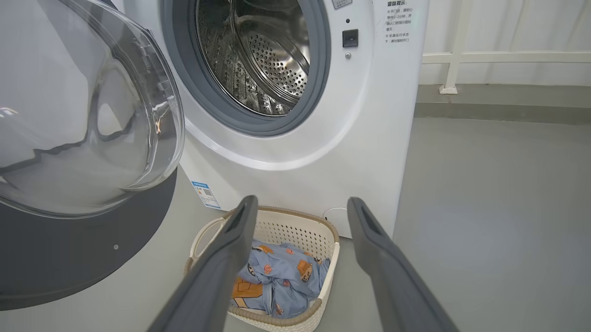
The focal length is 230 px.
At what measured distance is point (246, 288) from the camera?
1.481 ft

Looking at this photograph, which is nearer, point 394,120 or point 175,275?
point 394,120

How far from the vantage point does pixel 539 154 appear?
705 mm

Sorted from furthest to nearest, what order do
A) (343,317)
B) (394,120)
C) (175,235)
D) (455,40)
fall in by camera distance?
(455,40)
(175,235)
(343,317)
(394,120)

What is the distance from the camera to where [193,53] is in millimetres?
464

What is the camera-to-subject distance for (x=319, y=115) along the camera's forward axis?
1.320ft

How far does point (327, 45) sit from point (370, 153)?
0.18m

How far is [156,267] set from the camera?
1.980ft

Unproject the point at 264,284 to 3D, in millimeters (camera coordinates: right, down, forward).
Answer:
(-59, 233, 448)

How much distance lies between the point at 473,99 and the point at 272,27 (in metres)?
0.86

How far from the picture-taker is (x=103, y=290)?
1.869ft

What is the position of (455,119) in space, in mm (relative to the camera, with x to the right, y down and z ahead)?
(687, -200, 956)

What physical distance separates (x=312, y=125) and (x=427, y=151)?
59.0 centimetres

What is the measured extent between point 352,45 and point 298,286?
16.55 inches

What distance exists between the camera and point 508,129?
841 mm

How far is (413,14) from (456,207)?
533mm

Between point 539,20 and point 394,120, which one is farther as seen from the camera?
point 539,20

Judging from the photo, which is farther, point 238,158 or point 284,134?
point 238,158

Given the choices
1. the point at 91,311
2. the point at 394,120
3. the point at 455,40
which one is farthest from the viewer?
the point at 455,40

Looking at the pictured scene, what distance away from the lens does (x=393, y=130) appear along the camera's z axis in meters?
0.35

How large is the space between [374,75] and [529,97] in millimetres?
1022

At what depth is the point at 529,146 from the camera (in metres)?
0.74

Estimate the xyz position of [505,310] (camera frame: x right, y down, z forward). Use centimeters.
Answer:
(38.6, 26.4, 39.6)
